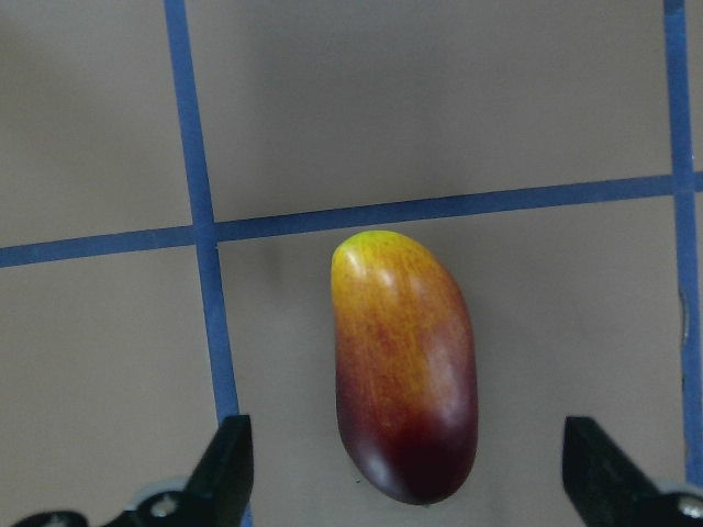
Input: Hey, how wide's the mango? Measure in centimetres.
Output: Roughly 5.8 centimetres.
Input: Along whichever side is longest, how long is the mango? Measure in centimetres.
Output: Roughly 11.3 centimetres.
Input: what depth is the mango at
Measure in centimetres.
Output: Roughly 20.4 centimetres.
